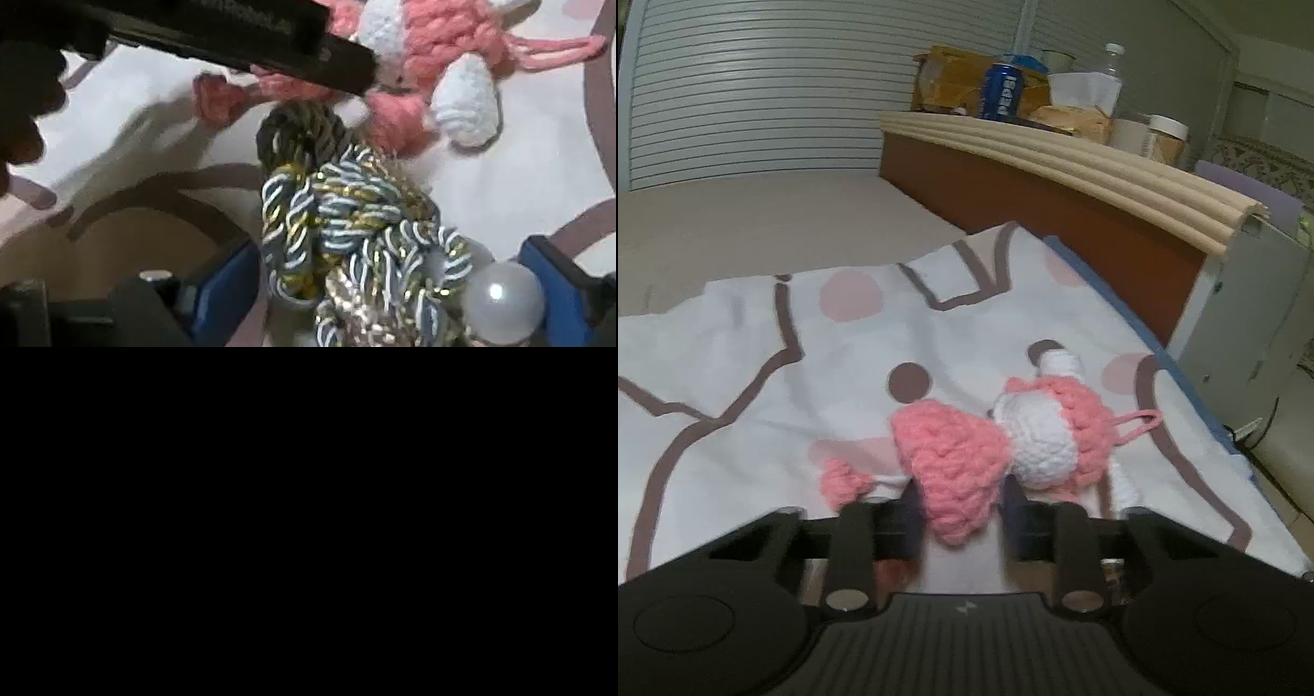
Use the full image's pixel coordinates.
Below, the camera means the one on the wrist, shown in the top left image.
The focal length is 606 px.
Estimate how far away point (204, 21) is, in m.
0.13
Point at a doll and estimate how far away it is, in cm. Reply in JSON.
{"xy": [429, 40], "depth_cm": 21.7}
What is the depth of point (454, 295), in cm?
12.5
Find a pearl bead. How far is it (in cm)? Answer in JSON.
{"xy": [503, 299], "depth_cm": 11.2}
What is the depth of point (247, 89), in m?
0.26
